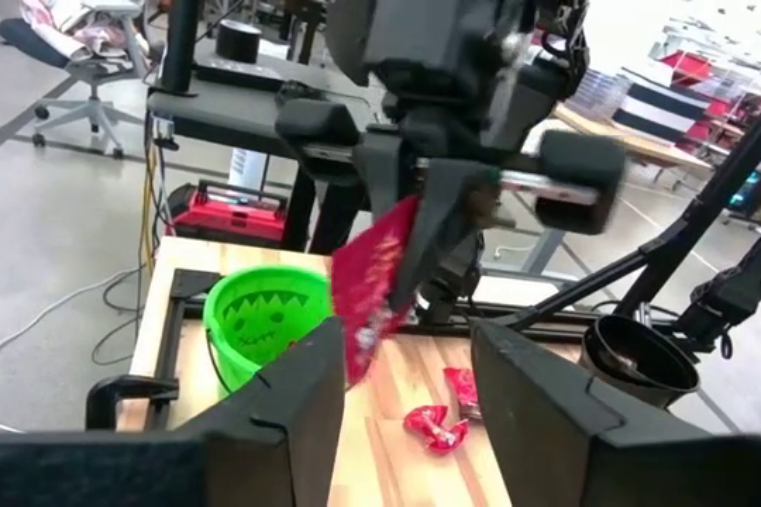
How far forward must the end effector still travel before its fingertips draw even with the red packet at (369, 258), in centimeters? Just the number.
10.1
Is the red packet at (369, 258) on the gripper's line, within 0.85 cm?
No
